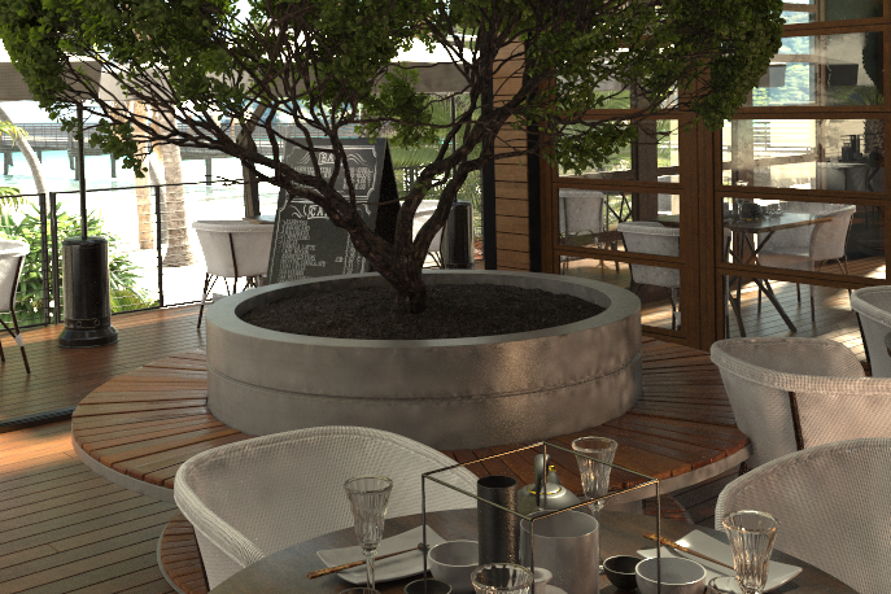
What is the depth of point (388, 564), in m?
2.095
